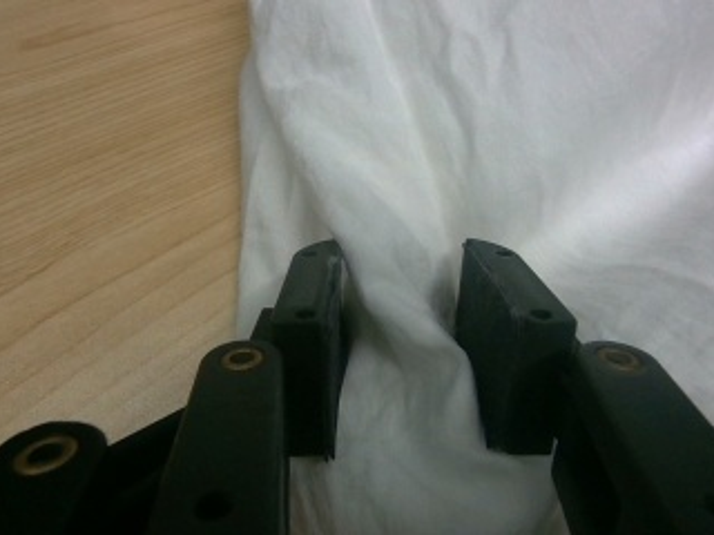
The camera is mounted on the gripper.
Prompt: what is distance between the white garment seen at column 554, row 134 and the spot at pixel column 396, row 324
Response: 3.0 inches.

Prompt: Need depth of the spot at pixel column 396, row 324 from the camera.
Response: 3.9 inches.

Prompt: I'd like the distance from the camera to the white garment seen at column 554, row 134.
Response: 5.3 inches.

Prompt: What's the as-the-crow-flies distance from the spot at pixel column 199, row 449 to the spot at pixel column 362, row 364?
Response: 1.8 inches.

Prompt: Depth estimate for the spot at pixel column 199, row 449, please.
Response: 2.2 inches.

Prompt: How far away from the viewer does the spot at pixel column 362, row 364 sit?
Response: 3.8 inches.

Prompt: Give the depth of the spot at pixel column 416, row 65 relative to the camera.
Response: 6.1 inches.

